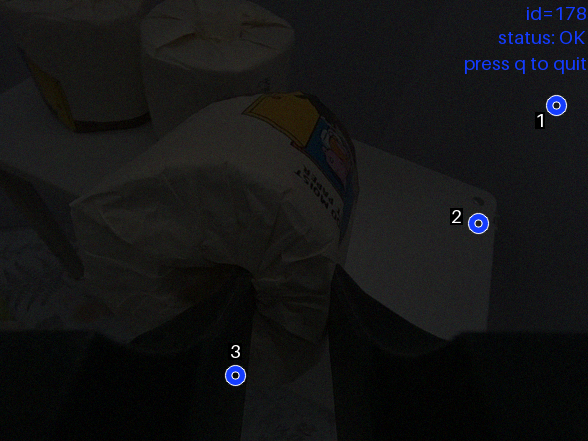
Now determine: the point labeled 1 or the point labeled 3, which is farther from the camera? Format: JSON {"answer": "point labeled 1"}
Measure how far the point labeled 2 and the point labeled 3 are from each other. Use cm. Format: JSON {"answer_cm": 31.9}
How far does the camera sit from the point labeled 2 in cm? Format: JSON {"answer_cm": 34.8}
